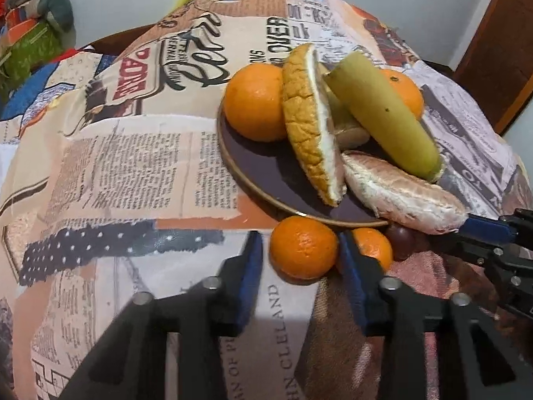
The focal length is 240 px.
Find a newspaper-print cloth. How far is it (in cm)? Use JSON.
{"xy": [113, 204], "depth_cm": 12.2}
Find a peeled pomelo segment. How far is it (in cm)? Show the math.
Pixel: (309, 124)
Edge pixels: (287, 132), (333, 122)
Apparent size = sqrt((333 - 287)^2 + (132 - 122)^2) = 47 px
Physical size: about 2.7 cm
Depth = focal length * physical size / apparent size = 240 * 2.7 / 47 = 13.8 cm
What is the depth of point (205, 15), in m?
0.341
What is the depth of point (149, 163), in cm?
14.7
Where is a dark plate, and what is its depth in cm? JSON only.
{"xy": [267, 168], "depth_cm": 16.5}
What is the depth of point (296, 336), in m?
0.105
